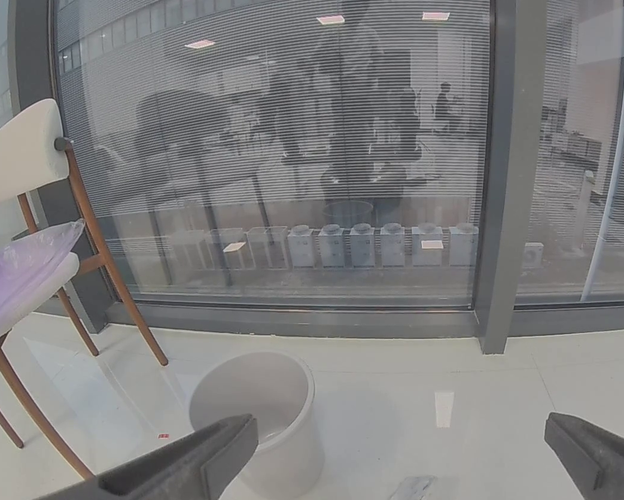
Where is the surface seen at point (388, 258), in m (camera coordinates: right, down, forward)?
(0.225, 0.024, 0.902)

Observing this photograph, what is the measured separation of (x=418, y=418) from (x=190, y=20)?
3.908 ft

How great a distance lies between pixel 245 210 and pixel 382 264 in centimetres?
44.5

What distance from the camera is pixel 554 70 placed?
55.9 cm

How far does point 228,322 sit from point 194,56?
2.636ft

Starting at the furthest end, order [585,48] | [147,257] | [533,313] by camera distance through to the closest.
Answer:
1. [147,257]
2. [533,313]
3. [585,48]

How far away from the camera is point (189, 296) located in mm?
1138

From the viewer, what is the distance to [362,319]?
90.5cm

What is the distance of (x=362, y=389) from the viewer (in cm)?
73.6

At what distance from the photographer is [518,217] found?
0.59 metres

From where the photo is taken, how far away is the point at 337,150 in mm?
810

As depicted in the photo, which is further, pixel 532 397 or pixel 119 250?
pixel 119 250

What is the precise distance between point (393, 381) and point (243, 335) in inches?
20.47

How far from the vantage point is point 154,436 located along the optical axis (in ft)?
2.30

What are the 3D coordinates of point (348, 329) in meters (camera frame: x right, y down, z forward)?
(0.105, 0.239, 0.924)

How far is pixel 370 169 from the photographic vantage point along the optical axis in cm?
80.6

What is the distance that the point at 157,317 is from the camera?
3.706ft

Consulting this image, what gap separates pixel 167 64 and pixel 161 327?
2.840ft

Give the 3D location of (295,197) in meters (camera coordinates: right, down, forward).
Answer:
(-0.048, -0.149, 0.899)

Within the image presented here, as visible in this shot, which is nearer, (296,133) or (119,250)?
(296,133)

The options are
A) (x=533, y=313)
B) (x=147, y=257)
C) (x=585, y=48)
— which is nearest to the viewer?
(x=585, y=48)

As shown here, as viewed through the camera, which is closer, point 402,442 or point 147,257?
point 402,442

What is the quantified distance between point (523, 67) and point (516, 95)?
57mm
